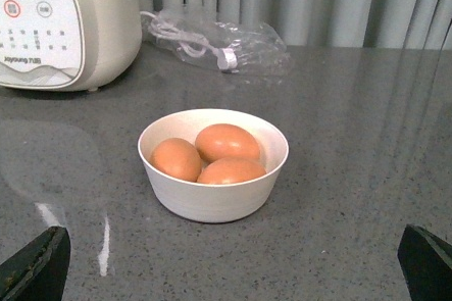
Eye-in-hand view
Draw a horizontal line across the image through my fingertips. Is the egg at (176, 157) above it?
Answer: Yes.
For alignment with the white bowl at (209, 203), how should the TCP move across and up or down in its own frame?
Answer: Move the gripper 0.3cm right and 10.9cm down.
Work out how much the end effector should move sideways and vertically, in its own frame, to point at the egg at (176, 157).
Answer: You'd move 2.2cm left and 9.6cm down.
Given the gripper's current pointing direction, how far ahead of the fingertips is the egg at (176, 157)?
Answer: Approx. 19.4cm.
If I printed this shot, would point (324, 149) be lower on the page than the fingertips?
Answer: No.
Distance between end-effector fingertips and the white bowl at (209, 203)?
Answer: Approximately 18.9cm.
